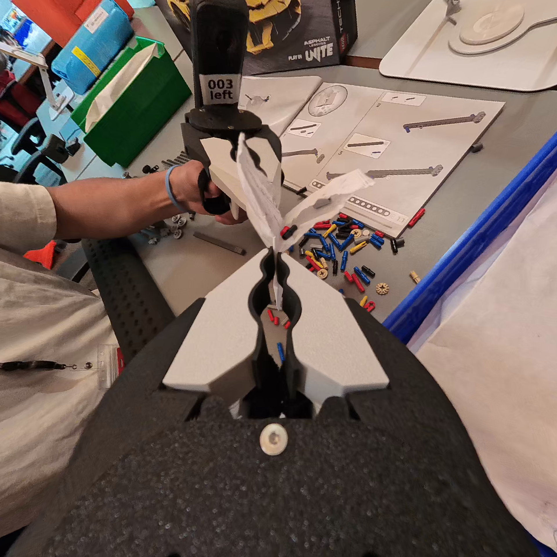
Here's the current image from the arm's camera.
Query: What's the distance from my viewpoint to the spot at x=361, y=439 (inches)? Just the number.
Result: 1.9
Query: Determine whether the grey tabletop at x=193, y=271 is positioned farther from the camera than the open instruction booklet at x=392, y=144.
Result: Yes.
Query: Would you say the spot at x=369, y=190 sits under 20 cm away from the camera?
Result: No.
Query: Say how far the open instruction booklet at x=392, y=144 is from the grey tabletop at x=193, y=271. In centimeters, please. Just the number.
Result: 34.0
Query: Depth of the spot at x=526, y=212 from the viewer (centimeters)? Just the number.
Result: 17.6
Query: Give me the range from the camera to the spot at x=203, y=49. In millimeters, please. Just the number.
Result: 196
